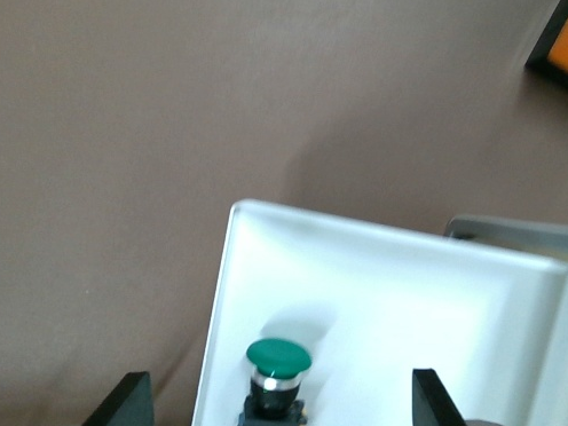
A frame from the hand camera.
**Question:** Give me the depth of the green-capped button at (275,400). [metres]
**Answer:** roughly 0.248 meters

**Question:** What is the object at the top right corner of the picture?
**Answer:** It is a partly visible object with an orange face and a black border.

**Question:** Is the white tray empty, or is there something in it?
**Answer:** The white tray is not empty, as there is something in it.

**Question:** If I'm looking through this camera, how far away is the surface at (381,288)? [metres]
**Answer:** roughly 0.286 meters

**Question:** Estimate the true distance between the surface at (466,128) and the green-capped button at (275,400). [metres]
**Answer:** roughly 0.255 meters

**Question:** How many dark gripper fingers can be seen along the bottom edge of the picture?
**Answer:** Two dark gripper fingers can be seen along the bottom edge.

